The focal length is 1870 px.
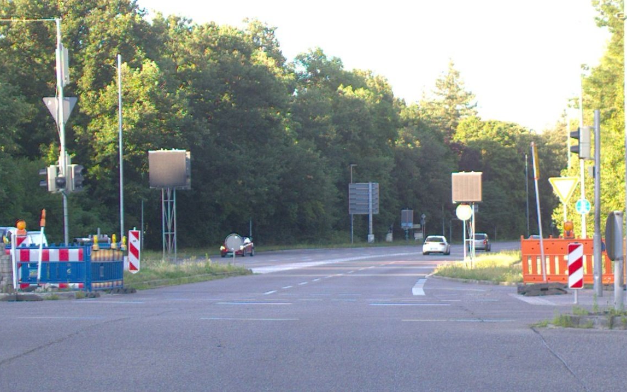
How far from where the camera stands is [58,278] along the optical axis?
4171 cm

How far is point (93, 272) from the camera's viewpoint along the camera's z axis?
42346mm

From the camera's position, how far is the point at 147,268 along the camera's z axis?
4859 centimetres

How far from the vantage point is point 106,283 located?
38473 millimetres

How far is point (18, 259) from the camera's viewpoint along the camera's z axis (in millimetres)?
37116
